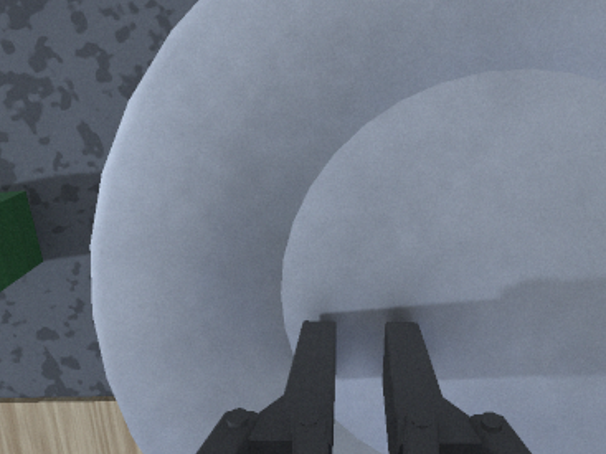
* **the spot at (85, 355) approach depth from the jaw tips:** 1.0 centimeters
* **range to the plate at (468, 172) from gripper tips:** 6.3 centimeters
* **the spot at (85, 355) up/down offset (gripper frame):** Down: 0.8 centimeters
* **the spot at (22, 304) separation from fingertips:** 10.6 centimeters
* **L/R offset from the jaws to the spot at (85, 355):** Left: 8.8 centimeters
